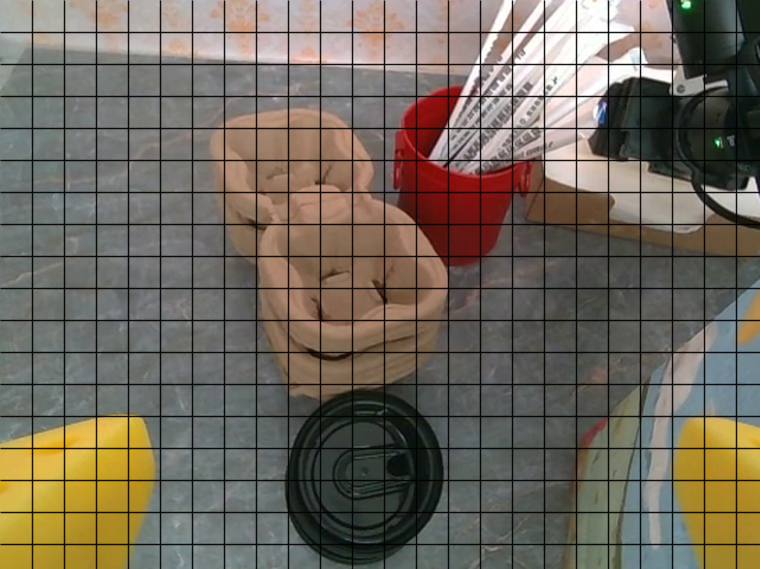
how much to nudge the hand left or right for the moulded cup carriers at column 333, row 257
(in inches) Left: 2.1 in.
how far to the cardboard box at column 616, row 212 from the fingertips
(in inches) 17.7 in.
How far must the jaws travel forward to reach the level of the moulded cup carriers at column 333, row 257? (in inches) 11.1 in.
